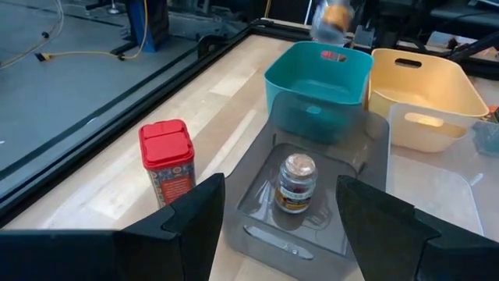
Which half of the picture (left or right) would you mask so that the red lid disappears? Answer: left
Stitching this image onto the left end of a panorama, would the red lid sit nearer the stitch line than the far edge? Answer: no
